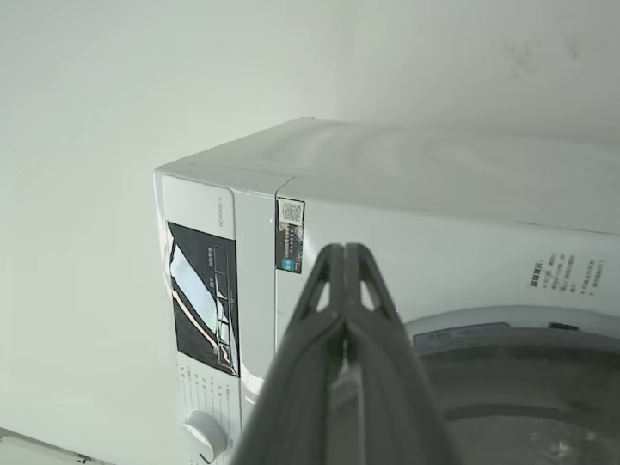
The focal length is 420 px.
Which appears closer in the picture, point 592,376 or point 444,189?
point 592,376

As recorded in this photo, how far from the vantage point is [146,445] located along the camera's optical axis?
148.5 centimetres

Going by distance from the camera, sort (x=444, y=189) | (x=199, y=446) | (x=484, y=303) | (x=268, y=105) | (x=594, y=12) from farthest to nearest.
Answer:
(x=268, y=105)
(x=594, y=12)
(x=199, y=446)
(x=444, y=189)
(x=484, y=303)

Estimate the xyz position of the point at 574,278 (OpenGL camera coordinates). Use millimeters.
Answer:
(197, -35, -305)

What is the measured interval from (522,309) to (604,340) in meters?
0.064

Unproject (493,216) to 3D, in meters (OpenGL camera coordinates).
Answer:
(0.139, 0.012, -0.318)

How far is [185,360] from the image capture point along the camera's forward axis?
0.471 meters

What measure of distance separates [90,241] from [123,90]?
0.443 m

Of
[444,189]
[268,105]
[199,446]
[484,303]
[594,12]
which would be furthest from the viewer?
[268,105]

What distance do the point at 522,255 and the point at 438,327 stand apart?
0.089 m

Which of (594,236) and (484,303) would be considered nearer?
(594,236)

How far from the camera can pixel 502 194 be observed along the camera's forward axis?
1.240ft

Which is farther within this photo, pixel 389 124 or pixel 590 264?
pixel 389 124

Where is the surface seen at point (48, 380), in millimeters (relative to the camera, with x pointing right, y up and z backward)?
(-900, -510, -1508)

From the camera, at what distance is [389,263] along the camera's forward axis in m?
0.344

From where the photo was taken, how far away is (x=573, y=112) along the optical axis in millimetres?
765

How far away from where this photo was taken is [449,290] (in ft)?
1.110

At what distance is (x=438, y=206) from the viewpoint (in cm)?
34.0

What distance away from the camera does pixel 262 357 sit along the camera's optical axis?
419 mm

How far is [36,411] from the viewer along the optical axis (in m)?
1.590

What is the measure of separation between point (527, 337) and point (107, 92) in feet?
3.576

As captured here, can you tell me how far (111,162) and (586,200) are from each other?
108.7 centimetres

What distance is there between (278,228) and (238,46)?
704mm
